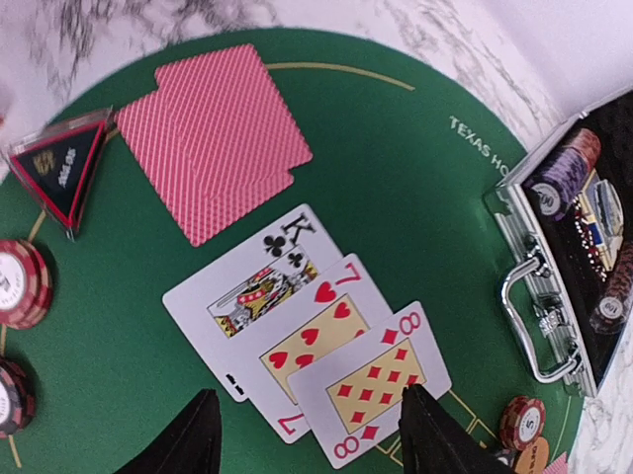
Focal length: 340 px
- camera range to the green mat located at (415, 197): 0.204 metres.
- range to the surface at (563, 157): 0.224 metres.
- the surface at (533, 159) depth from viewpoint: 0.220 metres.
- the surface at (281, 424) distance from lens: 0.151 metres.
